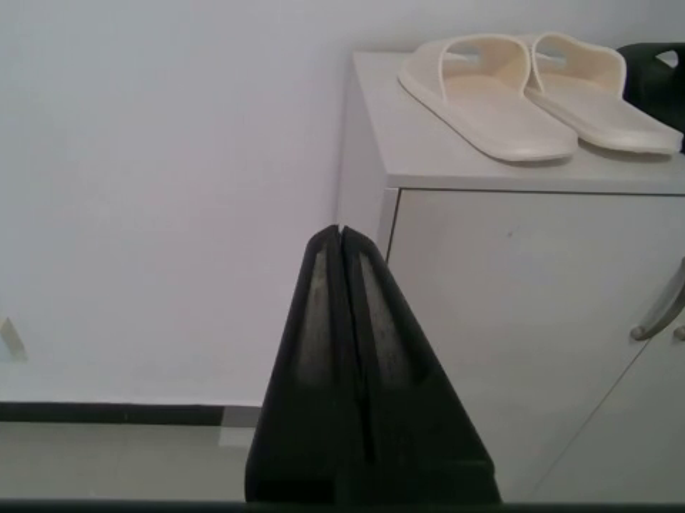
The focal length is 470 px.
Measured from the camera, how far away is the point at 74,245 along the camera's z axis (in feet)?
1.695

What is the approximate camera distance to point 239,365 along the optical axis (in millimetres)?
667

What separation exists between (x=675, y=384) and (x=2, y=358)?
768 mm

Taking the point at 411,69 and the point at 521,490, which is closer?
the point at 411,69

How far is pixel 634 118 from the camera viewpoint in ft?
0.950

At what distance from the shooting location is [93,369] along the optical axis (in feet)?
2.119

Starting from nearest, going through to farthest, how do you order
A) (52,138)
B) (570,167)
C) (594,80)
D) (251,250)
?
(570,167) → (594,80) → (52,138) → (251,250)

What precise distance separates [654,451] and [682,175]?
1.038ft

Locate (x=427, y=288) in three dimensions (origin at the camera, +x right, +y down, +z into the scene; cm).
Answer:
(5.2, 2.0, 30.0)

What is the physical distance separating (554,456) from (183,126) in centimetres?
48.7

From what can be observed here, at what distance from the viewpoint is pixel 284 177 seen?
49.4 centimetres

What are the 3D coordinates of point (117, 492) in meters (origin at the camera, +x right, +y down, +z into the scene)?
(-0.336, 0.353, 0.656)

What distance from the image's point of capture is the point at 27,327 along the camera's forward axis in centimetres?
58.5

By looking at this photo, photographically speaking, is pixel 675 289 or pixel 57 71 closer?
pixel 675 289

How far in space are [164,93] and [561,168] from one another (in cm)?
35.2

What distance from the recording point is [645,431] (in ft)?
1.437

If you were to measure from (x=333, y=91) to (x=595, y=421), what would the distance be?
1.255 ft

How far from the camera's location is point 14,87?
1.345 feet

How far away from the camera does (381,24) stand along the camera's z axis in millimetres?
426

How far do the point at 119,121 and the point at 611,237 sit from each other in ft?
1.405

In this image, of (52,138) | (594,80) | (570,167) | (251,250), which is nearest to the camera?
(570,167)

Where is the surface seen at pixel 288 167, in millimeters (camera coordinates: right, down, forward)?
(-58, -94, 488)
